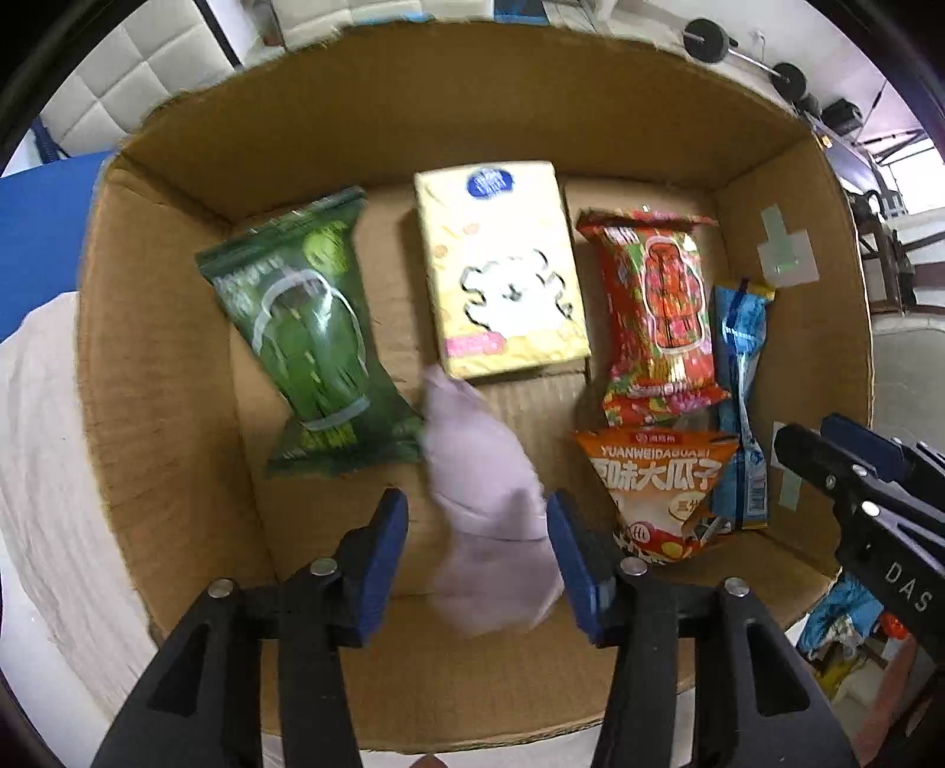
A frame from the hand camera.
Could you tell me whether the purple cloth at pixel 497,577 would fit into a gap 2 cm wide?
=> nope
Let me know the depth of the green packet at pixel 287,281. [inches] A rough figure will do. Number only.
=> 5
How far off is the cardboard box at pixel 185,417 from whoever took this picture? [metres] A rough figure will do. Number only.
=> 0.13
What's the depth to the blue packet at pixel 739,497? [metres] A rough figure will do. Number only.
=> 0.18
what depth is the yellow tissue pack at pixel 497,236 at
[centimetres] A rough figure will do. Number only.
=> 14
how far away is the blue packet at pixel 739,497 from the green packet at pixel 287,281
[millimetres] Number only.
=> 274
